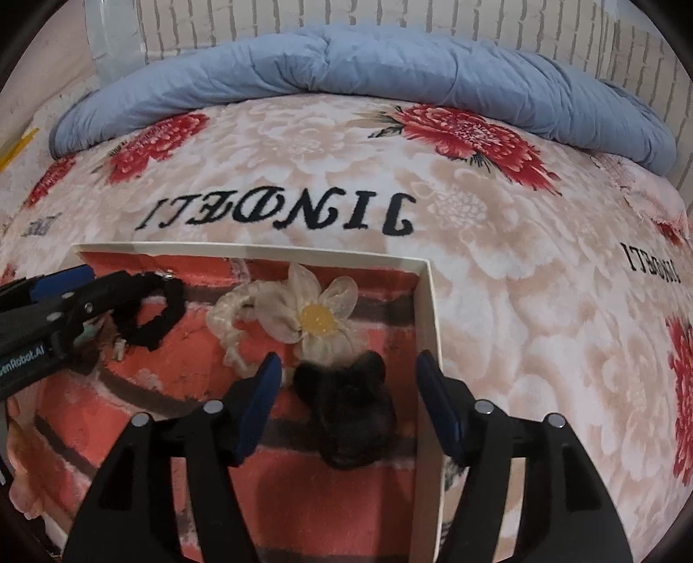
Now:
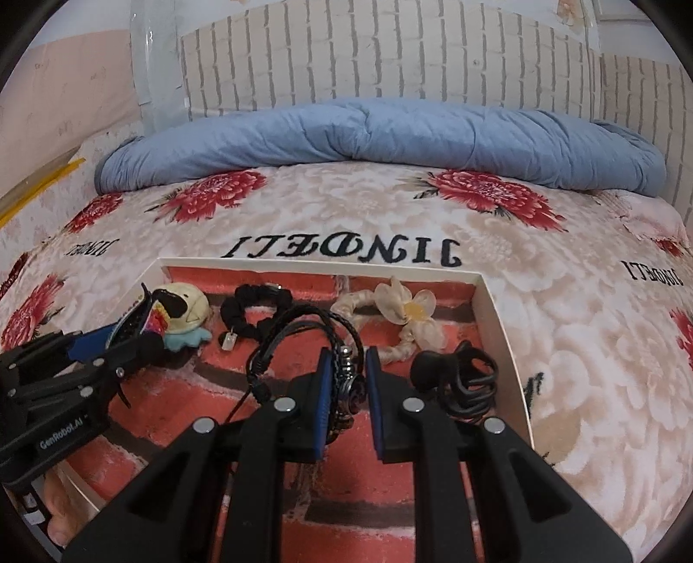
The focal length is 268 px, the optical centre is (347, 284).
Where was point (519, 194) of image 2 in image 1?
[505, 140]
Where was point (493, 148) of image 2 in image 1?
[479, 85]
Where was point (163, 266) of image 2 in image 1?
[77, 251]
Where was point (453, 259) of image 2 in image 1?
[401, 223]
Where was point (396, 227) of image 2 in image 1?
[333, 176]
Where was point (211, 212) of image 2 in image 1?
[143, 169]
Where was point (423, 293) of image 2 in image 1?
[342, 282]
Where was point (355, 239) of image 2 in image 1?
[276, 196]
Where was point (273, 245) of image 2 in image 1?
[186, 209]
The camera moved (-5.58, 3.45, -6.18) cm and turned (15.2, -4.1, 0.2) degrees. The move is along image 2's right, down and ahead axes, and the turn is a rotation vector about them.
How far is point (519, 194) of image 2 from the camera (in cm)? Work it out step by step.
Match in image 1: (505, 140)
Lens distortion: too large to triangulate
Depth ≈ 42.8 cm
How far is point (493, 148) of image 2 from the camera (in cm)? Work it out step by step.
Match in image 1: (479, 85)
Lens distortion: too large to triangulate
Depth ≈ 47.4 cm
